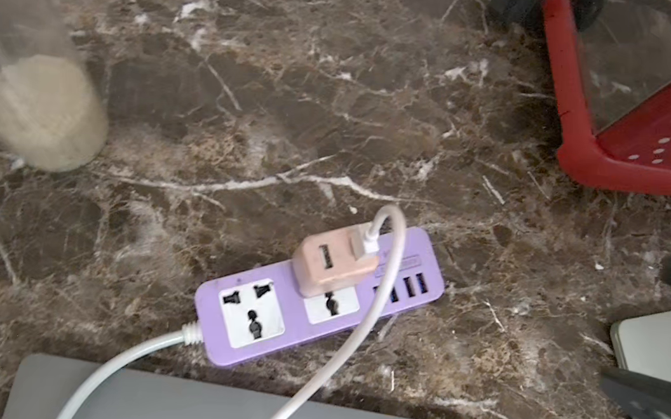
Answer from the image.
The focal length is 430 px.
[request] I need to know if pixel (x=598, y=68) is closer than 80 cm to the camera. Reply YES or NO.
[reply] YES
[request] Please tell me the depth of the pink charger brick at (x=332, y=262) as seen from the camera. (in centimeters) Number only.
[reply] 22.5
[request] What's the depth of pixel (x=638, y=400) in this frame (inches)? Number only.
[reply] 6.7
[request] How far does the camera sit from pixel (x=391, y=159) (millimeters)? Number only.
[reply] 343
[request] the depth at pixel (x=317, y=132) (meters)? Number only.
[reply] 0.336
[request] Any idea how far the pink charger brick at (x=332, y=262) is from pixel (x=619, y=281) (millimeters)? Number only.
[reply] 266
